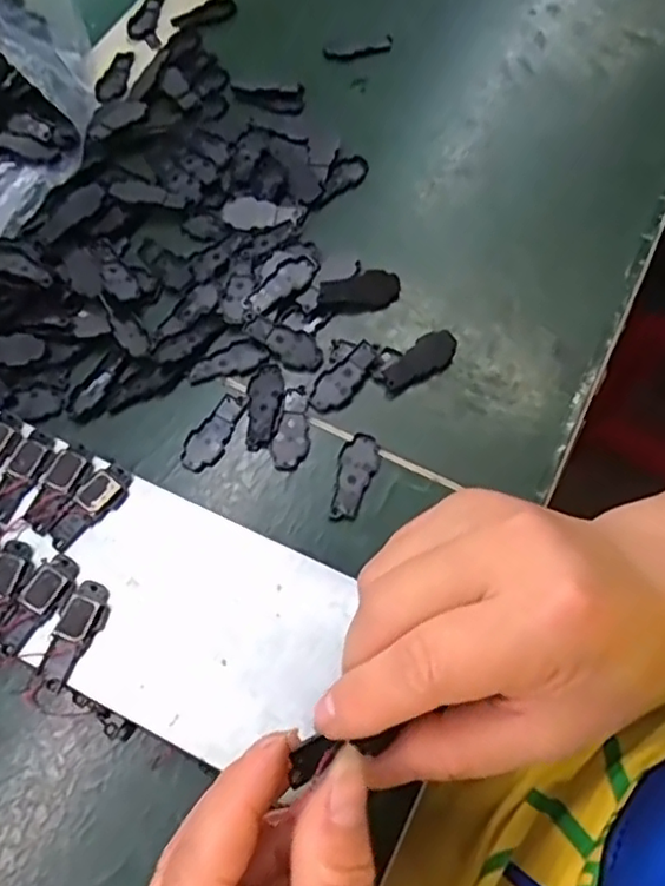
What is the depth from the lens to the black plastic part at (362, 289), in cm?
33.6
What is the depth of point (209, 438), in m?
0.305
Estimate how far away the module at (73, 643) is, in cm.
25.9
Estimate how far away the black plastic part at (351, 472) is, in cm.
29.9
